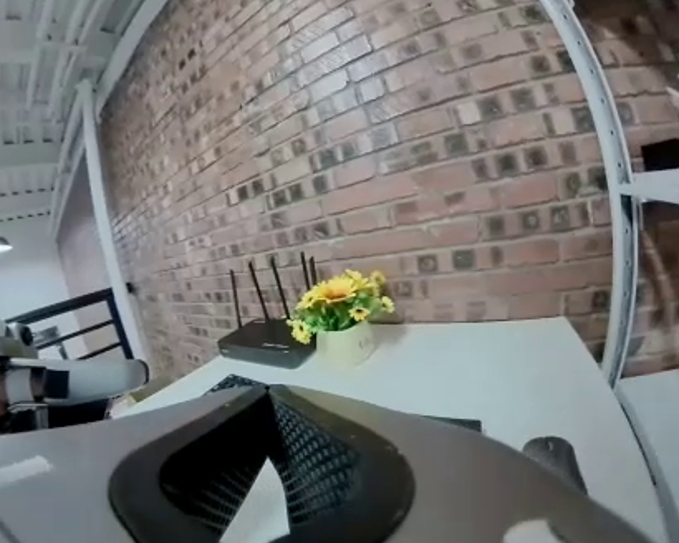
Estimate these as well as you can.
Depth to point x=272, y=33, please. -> 565 mm
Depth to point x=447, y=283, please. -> 583 mm
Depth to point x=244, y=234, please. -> 801 mm
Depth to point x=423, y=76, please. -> 481 mm
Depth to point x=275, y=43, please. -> 572 mm
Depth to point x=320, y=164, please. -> 632 mm
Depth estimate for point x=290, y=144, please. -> 650 mm
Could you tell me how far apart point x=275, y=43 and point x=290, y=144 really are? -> 334 mm
